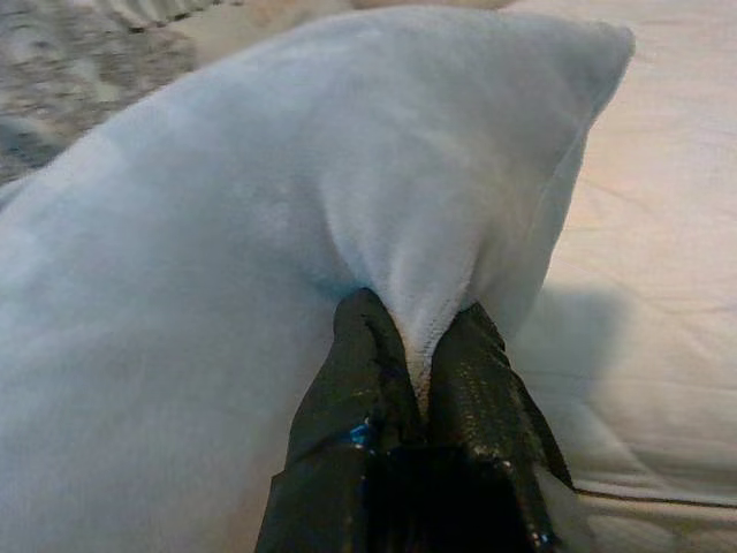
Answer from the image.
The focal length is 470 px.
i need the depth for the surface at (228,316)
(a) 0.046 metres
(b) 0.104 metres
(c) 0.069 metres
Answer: (b)
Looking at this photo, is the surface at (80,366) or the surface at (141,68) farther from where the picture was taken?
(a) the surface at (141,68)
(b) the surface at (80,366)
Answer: (a)
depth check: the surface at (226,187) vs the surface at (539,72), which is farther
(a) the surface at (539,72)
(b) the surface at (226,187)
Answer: (a)
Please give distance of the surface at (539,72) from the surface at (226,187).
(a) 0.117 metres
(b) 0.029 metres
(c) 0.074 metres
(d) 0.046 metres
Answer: (a)
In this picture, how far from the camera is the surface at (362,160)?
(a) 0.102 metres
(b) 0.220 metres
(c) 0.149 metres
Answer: (a)
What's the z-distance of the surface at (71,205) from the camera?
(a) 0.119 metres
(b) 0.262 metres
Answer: (a)
